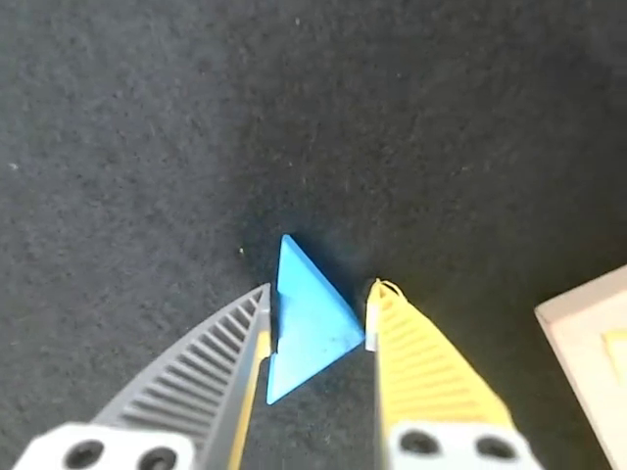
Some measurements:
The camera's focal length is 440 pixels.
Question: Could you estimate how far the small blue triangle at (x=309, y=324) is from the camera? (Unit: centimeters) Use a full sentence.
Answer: The small blue triangle at (x=309, y=324) has a depth from the camera of 11.0cm.

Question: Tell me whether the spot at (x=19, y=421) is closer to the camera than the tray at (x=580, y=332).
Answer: no

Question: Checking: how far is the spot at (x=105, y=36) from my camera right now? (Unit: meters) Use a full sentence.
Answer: The distance between the lens and the spot at (x=105, y=36) is 0.087m.

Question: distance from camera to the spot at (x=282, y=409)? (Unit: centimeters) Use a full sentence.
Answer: The camera sees the spot at (x=282, y=409) at a depth of 12.4cm.

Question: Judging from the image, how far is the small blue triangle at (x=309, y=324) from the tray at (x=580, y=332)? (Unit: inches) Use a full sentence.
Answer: Between the small blue triangle at (x=309, y=324) and the tray at (x=580, y=332), the distance is 2.5in.

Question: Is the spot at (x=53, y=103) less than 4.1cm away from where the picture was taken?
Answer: no

